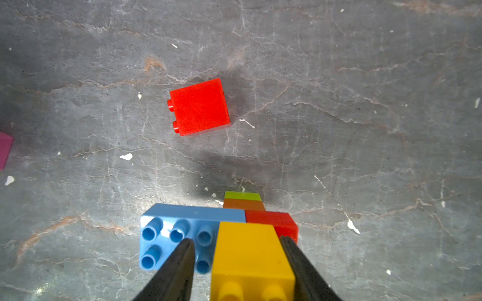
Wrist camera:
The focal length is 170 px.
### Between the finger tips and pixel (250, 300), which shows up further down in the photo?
pixel (250, 300)

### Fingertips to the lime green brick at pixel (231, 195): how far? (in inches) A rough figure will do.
~2 in

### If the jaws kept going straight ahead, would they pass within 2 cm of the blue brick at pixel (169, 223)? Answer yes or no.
no

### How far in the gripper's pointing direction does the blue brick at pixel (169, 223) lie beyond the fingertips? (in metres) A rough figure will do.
~0.01 m

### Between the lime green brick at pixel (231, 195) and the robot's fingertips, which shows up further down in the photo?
the robot's fingertips

